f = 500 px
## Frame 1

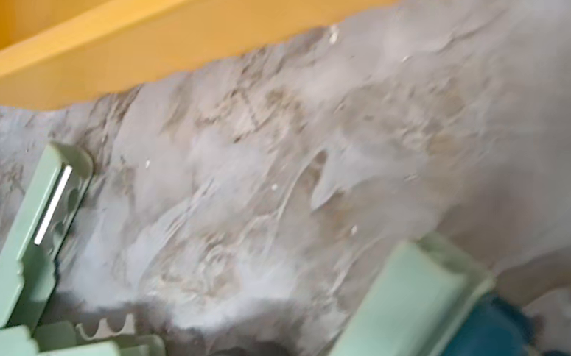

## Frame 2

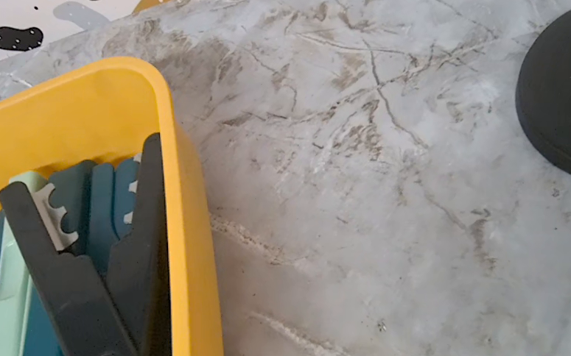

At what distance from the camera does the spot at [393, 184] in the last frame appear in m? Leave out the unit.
0.289
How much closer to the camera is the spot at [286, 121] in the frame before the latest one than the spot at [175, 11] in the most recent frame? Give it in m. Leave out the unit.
0.239
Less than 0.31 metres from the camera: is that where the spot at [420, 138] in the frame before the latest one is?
yes
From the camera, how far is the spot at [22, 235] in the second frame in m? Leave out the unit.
0.275
